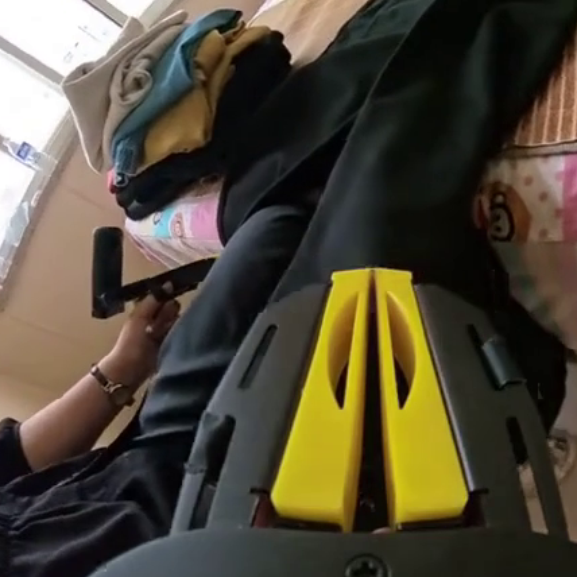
depth order the surface at 494,210 vs the surface at 116,153 - farther	the surface at 116,153
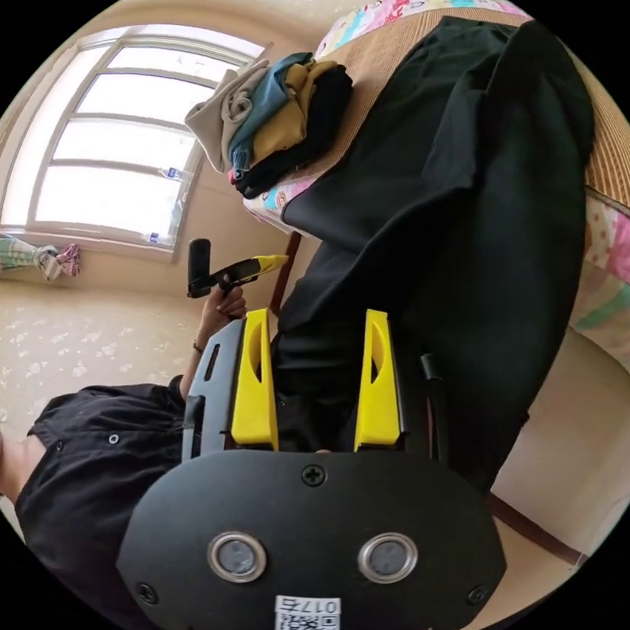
depth order the surface at 153,225 vs the surface at 312,156 - farther	the surface at 153,225
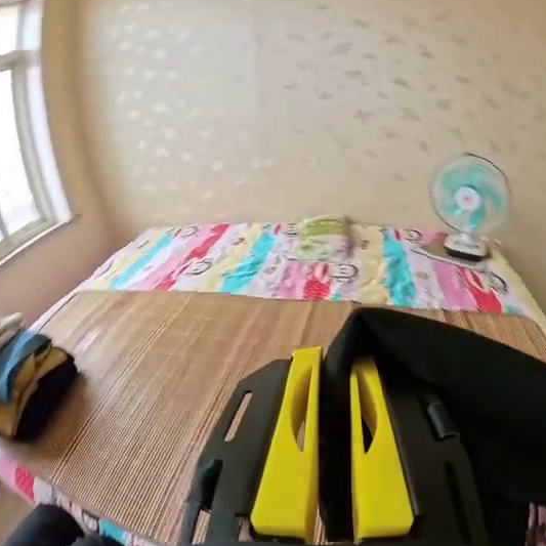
depth order the surface at 302,312 vs the surface at 444,148 - farther	the surface at 444,148
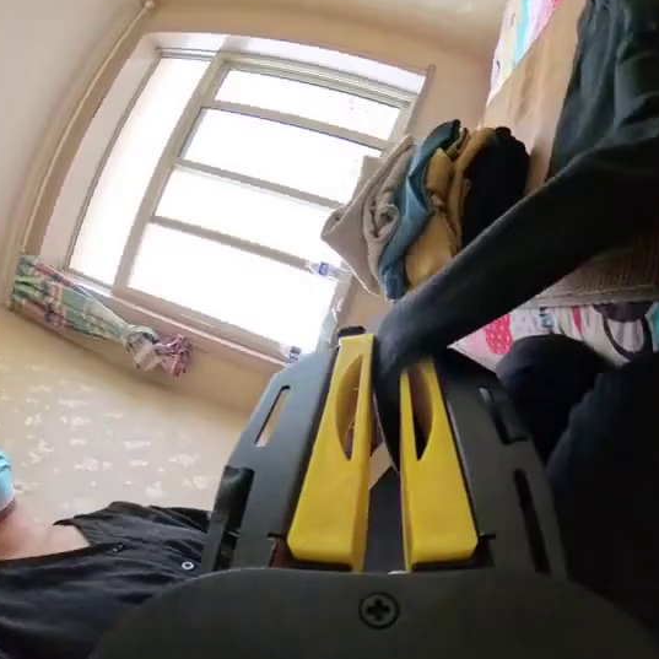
depth order the surface at 103,454 vs the surface at 246,356 - farther	the surface at 246,356
